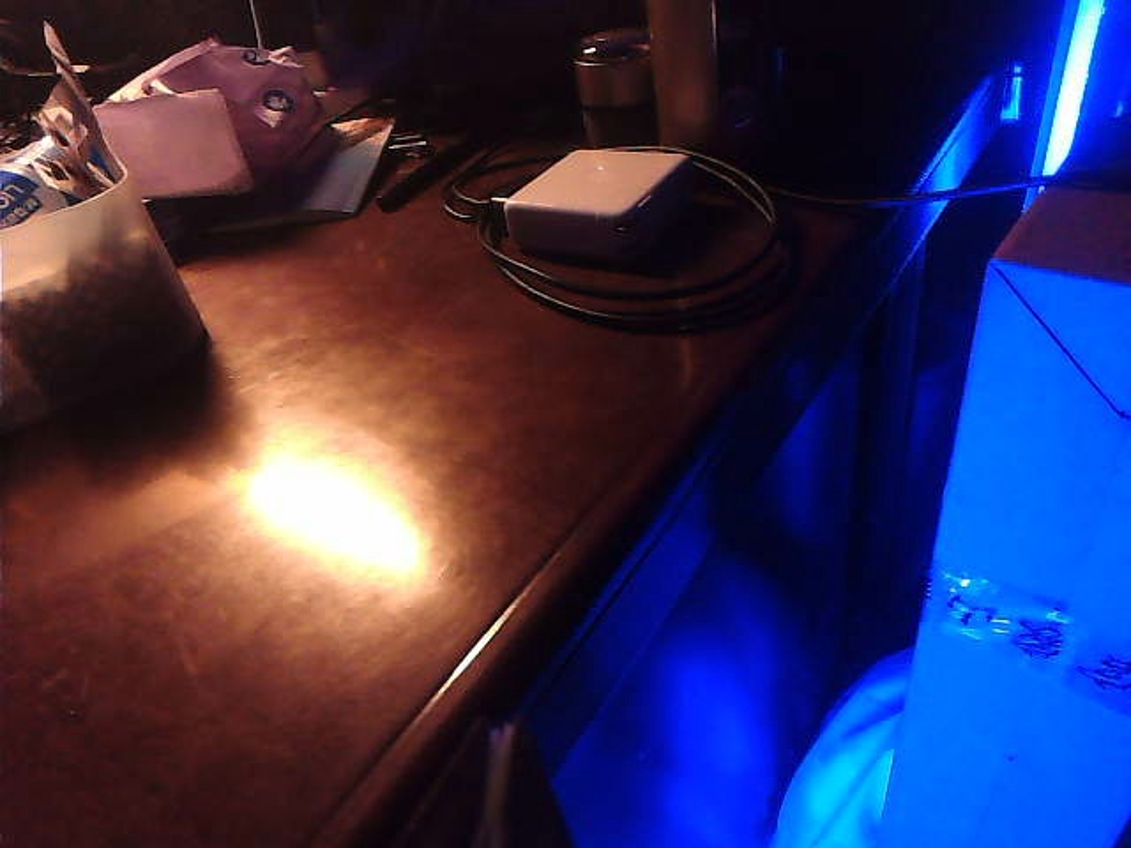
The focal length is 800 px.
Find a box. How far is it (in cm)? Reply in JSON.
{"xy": [1015, 728], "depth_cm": 42.1}
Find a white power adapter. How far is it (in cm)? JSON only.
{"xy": [603, 204], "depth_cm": 40.5}
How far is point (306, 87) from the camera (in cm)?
58.5
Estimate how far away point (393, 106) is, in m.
0.669
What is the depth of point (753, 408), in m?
0.326
